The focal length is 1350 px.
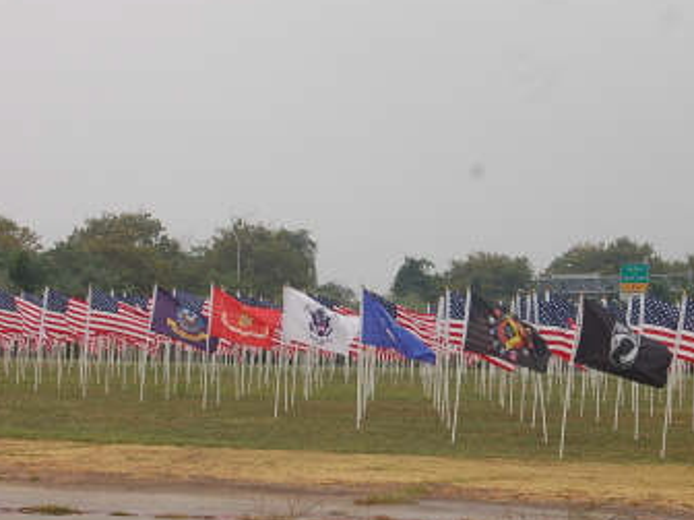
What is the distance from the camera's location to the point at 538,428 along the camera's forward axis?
4033 cm

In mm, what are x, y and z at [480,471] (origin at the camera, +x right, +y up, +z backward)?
(2400, -3822, -24191)

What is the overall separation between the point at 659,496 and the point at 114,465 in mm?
9449

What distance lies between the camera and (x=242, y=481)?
69.5ft

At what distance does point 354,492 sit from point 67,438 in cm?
1294

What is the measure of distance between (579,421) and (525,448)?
12.0 m

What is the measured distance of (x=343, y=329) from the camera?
153ft

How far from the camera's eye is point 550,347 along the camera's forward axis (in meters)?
39.2

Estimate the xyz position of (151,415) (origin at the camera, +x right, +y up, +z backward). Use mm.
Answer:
(-6119, -4911, -42883)

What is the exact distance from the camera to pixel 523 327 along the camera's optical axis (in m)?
35.2

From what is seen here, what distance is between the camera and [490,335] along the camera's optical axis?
116ft

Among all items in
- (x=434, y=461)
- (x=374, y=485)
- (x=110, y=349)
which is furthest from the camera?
(x=110, y=349)

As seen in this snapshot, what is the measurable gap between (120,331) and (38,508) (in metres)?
40.4

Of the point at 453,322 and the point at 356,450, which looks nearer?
the point at 356,450

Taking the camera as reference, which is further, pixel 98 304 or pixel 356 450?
pixel 98 304

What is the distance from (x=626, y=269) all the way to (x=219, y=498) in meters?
57.9

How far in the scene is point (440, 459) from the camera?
28003mm

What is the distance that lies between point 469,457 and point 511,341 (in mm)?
6297

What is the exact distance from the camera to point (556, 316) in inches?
1721

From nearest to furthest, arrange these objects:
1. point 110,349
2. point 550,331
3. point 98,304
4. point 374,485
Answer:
point 374,485, point 550,331, point 98,304, point 110,349

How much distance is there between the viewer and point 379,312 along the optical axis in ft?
130

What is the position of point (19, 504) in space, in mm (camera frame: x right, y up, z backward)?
(-4095, -3074, -17179)

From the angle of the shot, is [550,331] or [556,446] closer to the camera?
[556,446]
